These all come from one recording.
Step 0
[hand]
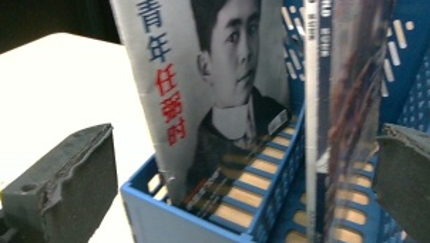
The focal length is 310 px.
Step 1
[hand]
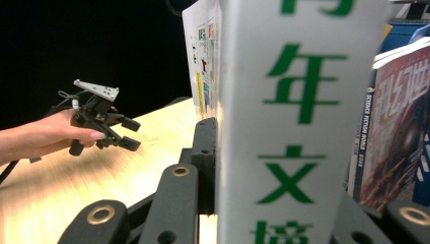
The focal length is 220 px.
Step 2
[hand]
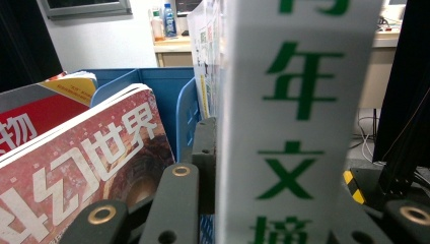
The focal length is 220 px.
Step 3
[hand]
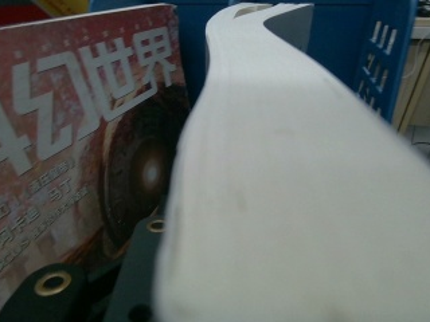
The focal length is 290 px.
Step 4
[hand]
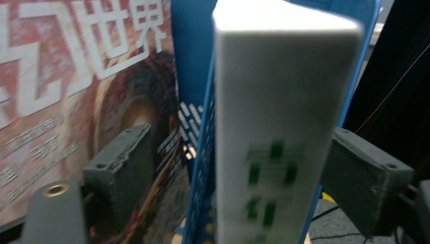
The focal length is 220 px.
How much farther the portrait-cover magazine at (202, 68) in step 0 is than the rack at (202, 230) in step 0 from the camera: 4.9 centimeters.
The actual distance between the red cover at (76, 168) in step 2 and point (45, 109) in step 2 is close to 10.1 centimeters.
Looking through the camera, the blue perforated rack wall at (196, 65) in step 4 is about 23.5 centimeters away.
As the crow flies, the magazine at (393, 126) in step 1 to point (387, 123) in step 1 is 1.7 centimeters.
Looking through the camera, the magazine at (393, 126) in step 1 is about 21.6 centimeters away.
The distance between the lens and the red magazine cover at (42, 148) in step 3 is 12.6 centimeters.
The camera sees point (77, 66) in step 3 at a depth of 14.0 centimeters.
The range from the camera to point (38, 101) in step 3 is 12.3 centimeters.
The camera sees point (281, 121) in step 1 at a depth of 3.9 centimeters.
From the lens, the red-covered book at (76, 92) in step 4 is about 11.2 centimeters away.
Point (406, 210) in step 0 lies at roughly 7.6 centimeters from the camera.
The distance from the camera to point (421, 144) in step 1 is 28.9 centimeters.
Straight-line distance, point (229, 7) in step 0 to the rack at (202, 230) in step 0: 16.3 centimeters.
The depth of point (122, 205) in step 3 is 17.7 centimeters.
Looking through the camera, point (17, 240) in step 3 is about 11.5 centimeters away.
